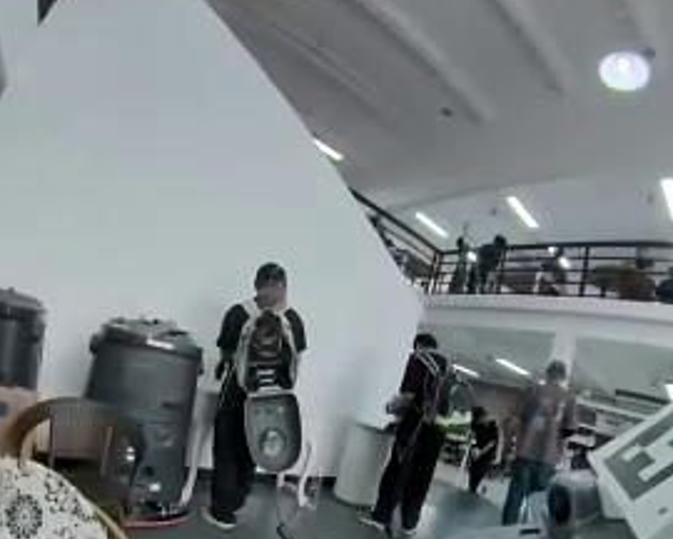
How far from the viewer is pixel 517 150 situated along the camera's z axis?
6.261m

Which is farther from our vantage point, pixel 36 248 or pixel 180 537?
pixel 36 248

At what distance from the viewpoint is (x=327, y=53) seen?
6.103 metres

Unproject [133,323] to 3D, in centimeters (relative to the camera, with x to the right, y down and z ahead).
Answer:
(-102.3, 22.1, 176.7)

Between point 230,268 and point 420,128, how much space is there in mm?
5470

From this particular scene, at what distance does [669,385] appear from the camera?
4461mm

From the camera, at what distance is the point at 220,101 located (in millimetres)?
2783

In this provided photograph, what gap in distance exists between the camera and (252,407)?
185.6 cm

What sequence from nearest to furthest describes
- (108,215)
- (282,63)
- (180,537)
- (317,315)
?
(180,537), (108,215), (317,315), (282,63)

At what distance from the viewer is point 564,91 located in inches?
216.81

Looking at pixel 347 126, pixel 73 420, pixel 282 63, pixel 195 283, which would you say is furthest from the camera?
pixel 347 126

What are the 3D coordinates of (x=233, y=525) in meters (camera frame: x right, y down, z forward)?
(-0.608, 1.429, 1.761)

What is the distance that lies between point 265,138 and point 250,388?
1963 millimetres

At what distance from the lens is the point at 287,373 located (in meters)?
1.996

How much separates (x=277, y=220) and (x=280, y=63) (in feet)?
15.334

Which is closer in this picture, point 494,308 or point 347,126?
point 494,308

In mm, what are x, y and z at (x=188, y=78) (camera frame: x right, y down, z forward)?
(-1009, -1404, 2644)

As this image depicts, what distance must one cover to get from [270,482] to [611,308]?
4190mm

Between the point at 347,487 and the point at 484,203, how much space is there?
6.583 meters

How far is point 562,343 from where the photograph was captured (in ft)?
14.091

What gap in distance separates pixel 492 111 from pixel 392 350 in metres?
4.858

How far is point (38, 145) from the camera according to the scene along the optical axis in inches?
79.31
